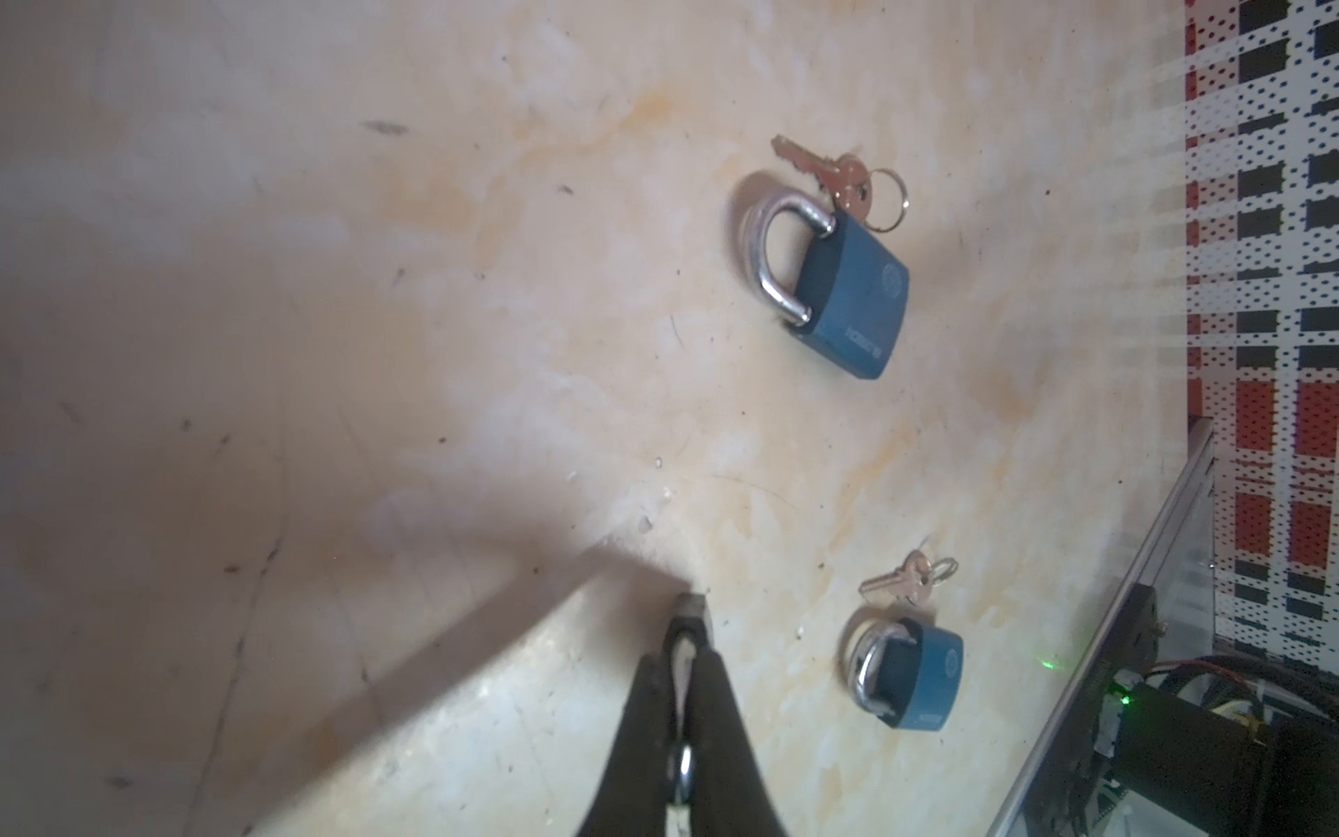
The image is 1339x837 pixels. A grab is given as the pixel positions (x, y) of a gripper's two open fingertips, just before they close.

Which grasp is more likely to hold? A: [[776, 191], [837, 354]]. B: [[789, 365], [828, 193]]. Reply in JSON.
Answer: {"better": "B", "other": "finger_hits_object"}

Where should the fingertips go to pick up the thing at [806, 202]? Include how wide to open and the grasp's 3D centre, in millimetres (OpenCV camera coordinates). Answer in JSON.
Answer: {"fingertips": [[784, 378], [844, 188]], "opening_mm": 59, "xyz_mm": [41, -38, 143]}

